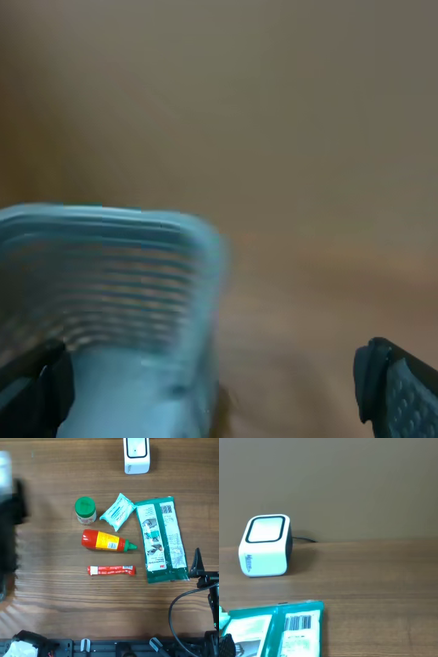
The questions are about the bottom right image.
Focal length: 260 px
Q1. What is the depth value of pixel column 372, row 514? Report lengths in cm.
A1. 59.9

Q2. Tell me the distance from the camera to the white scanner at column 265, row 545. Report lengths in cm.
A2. 49.7

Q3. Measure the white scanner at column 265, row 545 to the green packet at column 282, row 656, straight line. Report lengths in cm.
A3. 24.7

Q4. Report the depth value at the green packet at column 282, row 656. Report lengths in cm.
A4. 29.7

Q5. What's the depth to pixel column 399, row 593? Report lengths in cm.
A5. 41.5

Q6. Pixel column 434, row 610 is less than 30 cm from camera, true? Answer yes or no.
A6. no

